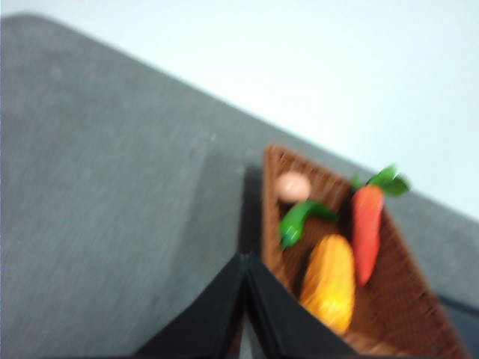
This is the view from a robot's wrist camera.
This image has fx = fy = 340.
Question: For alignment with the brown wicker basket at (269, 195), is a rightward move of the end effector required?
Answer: yes

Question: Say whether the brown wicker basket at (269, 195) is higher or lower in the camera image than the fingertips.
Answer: In the camera image, the brown wicker basket at (269, 195) appears higher than the fingertips.

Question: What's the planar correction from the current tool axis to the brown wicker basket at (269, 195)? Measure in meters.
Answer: It's 0.025 meters right and 0.070 meters down.

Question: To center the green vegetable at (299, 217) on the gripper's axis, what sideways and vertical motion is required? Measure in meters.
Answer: Shift 0.064 meters right and 0.112 meters down.

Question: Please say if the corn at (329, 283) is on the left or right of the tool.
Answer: The answer is right.

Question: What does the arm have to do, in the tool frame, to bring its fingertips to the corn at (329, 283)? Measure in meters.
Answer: It's 0.073 meters right, 0.118 meters down and 0.142 meters forward in the gripper's frame.

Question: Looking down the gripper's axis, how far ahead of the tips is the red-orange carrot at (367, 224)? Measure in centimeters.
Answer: About 29.1 centimeters, forward only.

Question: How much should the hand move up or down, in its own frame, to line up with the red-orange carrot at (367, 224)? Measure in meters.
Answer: Move the gripper 0.139 meters down.

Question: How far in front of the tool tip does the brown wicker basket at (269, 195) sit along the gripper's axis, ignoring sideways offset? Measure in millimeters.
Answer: Approximately 226 millimeters.

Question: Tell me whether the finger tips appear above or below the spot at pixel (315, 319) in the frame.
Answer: The finger tips appear above the spot at pixel (315, 319) in the frame.

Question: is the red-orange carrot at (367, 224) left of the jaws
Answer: no

